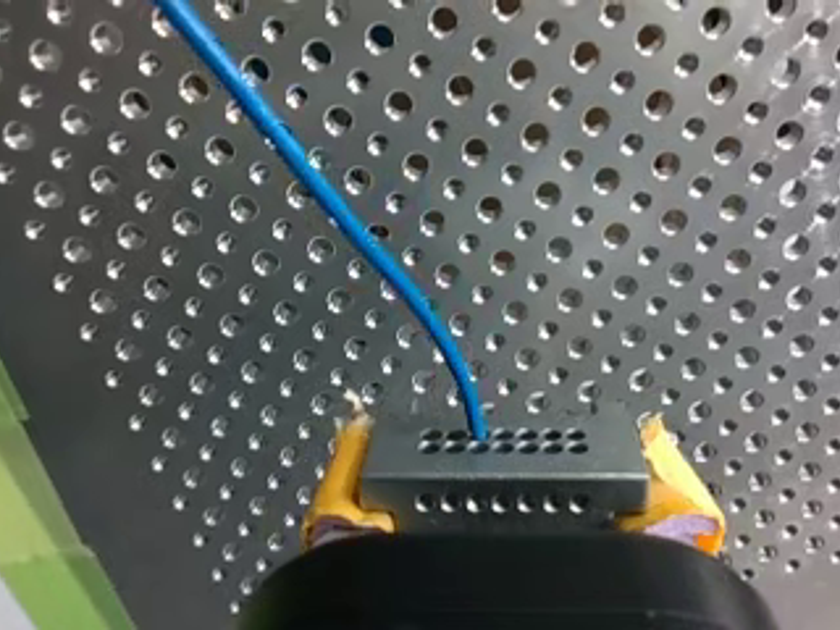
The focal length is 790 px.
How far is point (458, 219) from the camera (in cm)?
26.9
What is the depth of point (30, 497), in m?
0.320
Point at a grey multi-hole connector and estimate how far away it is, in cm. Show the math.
Location: (555, 479)
Endpoints: (362, 481), (645, 464)
Span in pixels = √((645 - 362)² + (481 - 464)²) = 284 px
True span ≈ 4.0 cm
Distance from the camera = focal length × true span / span in pixels = 790 × 4.0 / 284 = 11.1 cm
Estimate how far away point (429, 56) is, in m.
0.244
